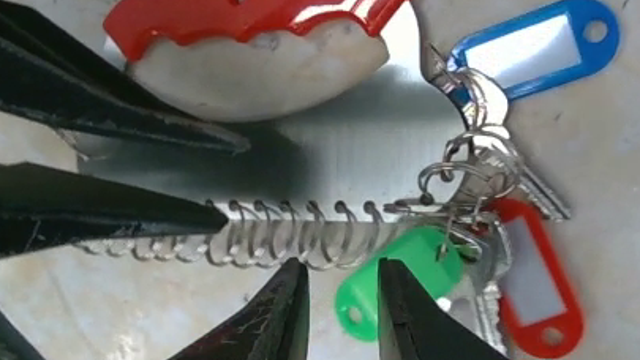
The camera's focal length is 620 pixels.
- object width the blue tag located at <560, 43>: 2 centimeters
- distance from camera to the red tag located at <539, 307>: 18 centimeters
- straight-line distance the green tag located at <436, 269> to the red tag located at <539, 307>: 3 centimeters
